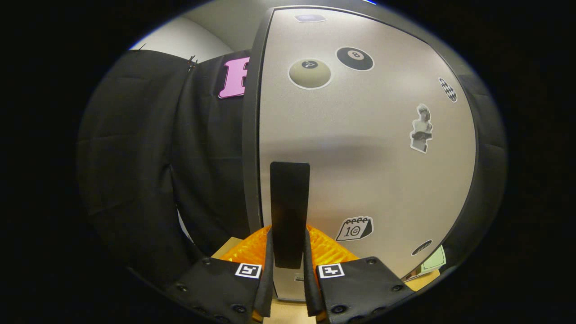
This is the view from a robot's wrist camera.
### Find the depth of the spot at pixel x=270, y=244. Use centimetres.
Around 10.1 cm.

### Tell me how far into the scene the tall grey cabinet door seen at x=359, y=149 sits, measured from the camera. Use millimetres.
Around 125 mm.

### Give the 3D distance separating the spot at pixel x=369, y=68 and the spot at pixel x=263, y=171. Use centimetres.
Around 18.0 cm.

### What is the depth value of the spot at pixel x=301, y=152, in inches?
Around 5.4 in.

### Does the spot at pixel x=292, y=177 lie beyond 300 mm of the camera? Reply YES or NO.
NO.

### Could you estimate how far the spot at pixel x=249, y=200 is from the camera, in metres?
Around 0.153 m.

